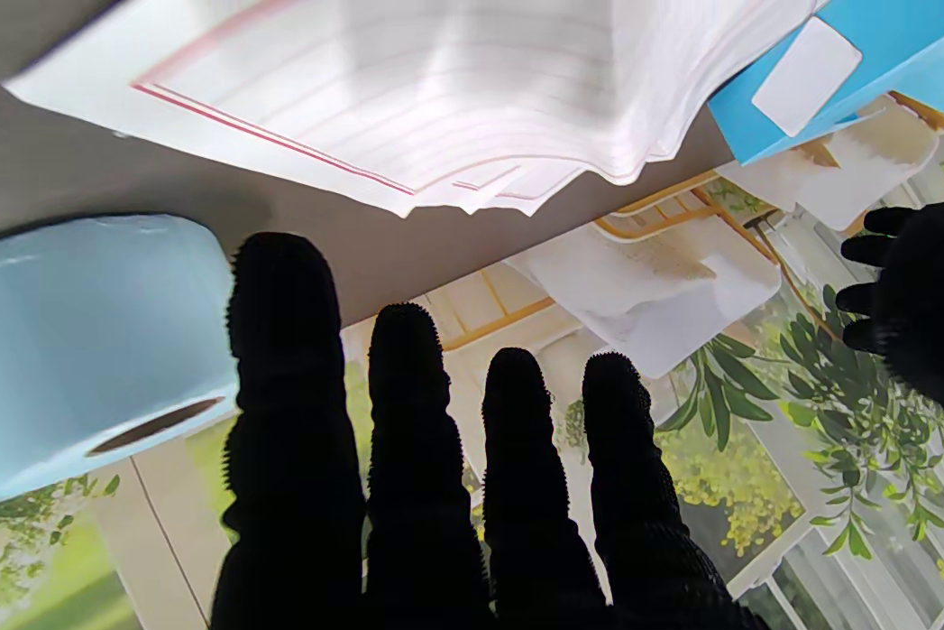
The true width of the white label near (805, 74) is 4.2 cm.
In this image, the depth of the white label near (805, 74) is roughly 32.3 cm.
